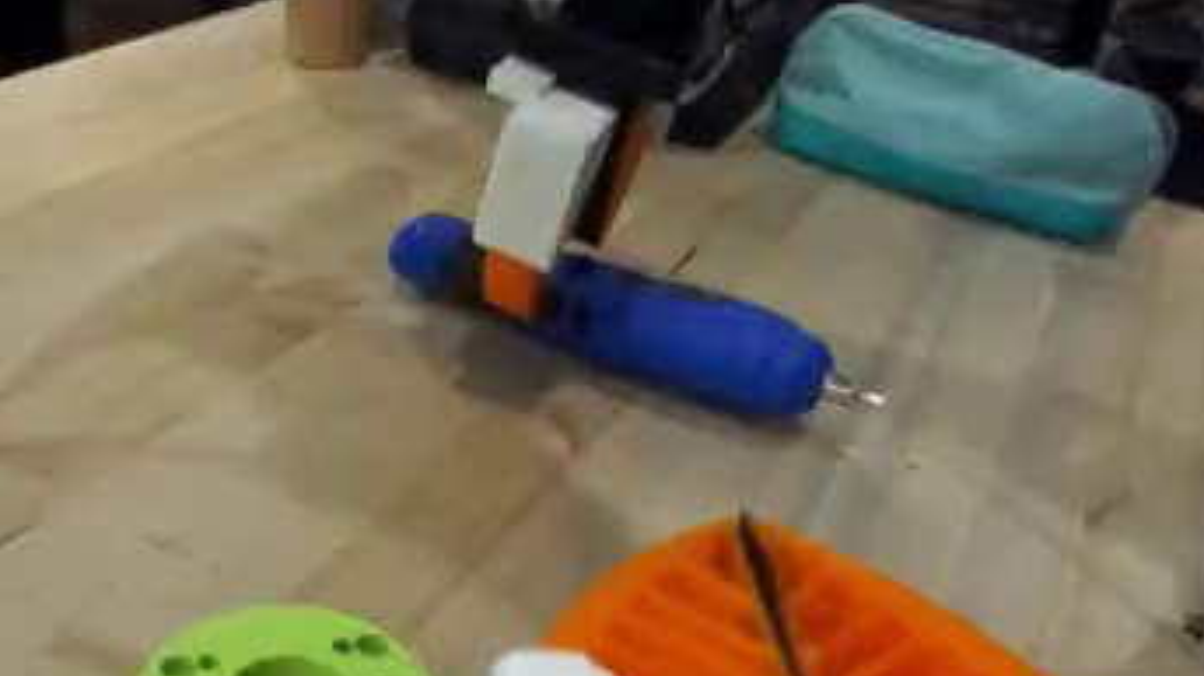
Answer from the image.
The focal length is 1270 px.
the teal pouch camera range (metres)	0.793
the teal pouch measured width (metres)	0.103
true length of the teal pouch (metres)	0.233
